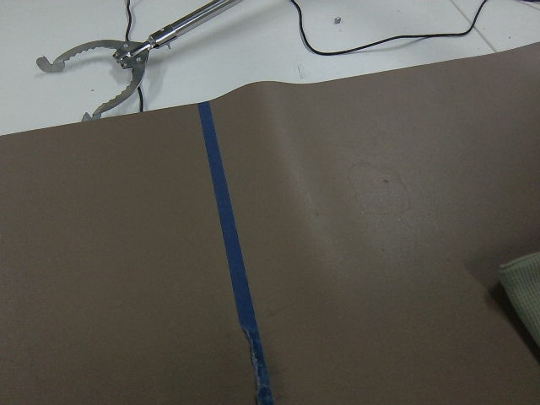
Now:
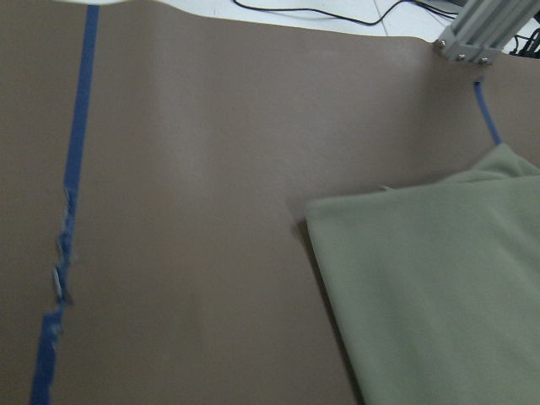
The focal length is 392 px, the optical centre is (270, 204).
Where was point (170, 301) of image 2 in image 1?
out of view
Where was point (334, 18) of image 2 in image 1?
[422, 38]
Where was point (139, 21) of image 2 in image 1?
[255, 110]
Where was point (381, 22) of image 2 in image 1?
[474, 28]
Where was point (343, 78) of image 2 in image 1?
[492, 109]
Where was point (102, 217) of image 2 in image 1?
[293, 356]
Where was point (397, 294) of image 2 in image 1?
out of view
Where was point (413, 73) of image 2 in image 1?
out of view
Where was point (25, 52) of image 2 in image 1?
[155, 176]
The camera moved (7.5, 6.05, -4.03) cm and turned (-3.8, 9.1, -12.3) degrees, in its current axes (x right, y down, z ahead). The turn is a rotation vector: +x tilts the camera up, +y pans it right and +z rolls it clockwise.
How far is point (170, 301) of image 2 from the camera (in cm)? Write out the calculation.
Same point in image 1: out of view, so can't triangulate
Estimated depth: about 25.4 cm
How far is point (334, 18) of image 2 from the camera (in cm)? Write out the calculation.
Same point in image 1: (422, 38)
Lens distortion: small
Without the rotation = (422, 38) rotated by (3.8, -9.1, 12.3) degrees = (391, 46)
Shift in x = 391 - 334 = 57 px
Pixels from centre = 391 - 270 = 121 px
Depth = (focal length * move right - pixels from centre * move ahead) / shift = (392 * 7.5 - 121 * (-4.03)) / 57 = (2940 - (-487.63)) / 57 = 3427.63 / 57 = 60.1 cm
